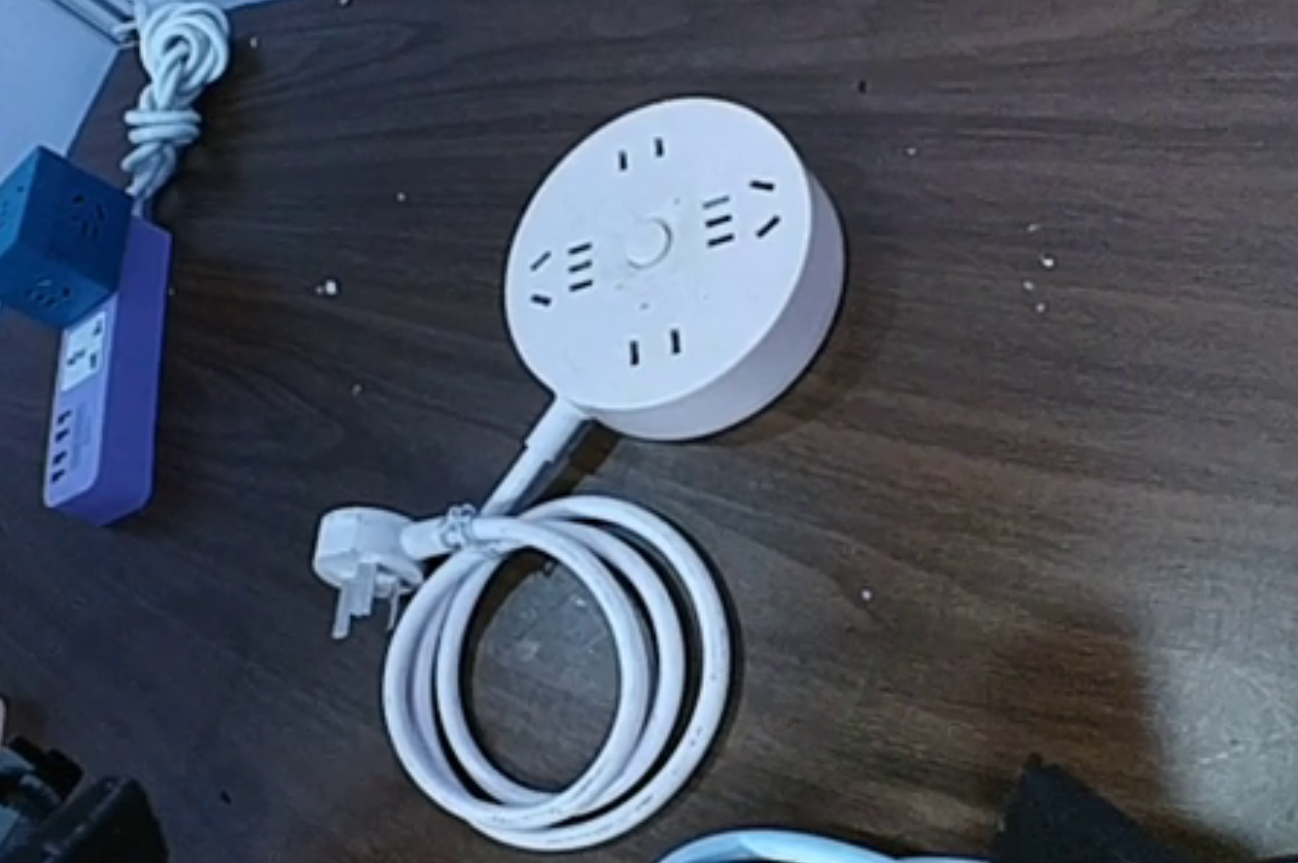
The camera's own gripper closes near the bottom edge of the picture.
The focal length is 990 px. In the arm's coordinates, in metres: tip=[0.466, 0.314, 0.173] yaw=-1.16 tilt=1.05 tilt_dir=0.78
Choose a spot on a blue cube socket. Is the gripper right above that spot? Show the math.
Blue cube socket: at (42, 240)
Where the gripper would land: (931, 822)
Error right in the picture ≈ -0.329 m
Error up in the picture ≈ 0.245 m
Picture right, in the arm's axes = (cos(yaw), sin(yaw)) = (cos(-1.16), sin(-1.16)) = (0.399, -0.917)
Picture up, in the arm's axes = (-sin(yaw), cos(yaw)) = (0.917, 0.399)
Move = error right × picture right + error up × picture up = -0.329 × (0.399, -0.917) + 0.245 × (0.917, 0.399) = (0.093, 0.399) m
Goal = tip + move = (0.466, 0.314) + (0.093, 0.399) = (0.559, 0.713) m
Length of the move = √(0.093² + 0.399²) = 0.410 m
Lined up (within 0.02 m)? 0.410 ≥ 0.02, so no
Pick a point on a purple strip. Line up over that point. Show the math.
Purple strip: at (100, 409)
Where the gripper would land: (931, 822)
Error right in the picture ≈ -0.329 m
Error up in the picture ≈ 0.179 m
Picture right, in the arm's axes = (cos(yaw), sin(yaw)) = (cos(-1.16), sin(-1.16)) = (0.399, -0.917)
Picture up, in the arm's axes = (-sin(yaw), cos(yaw)) = (0.917, 0.399)
Move = error right × picture right + error up × picture up = -0.329 × (0.399, -0.917) + 0.179 × (0.917, 0.399) = (0.033, 0.373) m
Goal = tip + move = (0.466, 0.314) + (0.033, 0.373) = (0.499, 0.687) m
Length of the move = √(0.033² + 0.373²) = 0.374 m
Lined up already (within 0.02 m)? 0.374 ≥ 0.02, so no
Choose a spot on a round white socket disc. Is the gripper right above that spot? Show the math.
Round white socket disc: at (675, 266)
Where the gripper would land: (931, 822)
Error right in the picture ≈ -0.043 m
Error up in the picture ≈ 0.153 m
Picture right, in the arm's axes = (cos(yaw), sin(yaw)) = (cos(-1.16), sin(-1.16)) = (0.399, -0.917)
Picture up, in the arm's axes = (-sin(yaw), cos(yaw)) = (0.917, 0.399)
Move = error right × picture right + error up × picture up = -0.043 × (0.399, -0.917) + 0.153 × (0.917, 0.399) = (0.123, 0.100) m
Goal = tip + move = (0.466, 0.314) + (0.123, 0.100) = (0.589, 0.414) m
Length of the move = √(0.123² + 0.100²) = 0.159 m
Lined up (within 0.02 m)? 0.159 ≥ 0.02, so no
